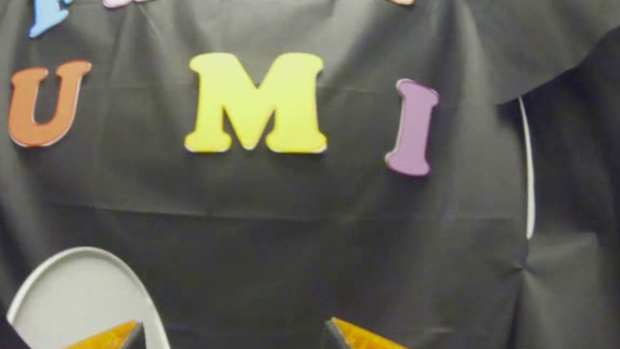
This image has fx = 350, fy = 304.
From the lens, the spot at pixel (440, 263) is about 97.7 cm away.
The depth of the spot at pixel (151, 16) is 93.4 cm.
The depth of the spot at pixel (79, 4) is 88.7 cm.
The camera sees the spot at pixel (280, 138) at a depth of 93.2 cm.
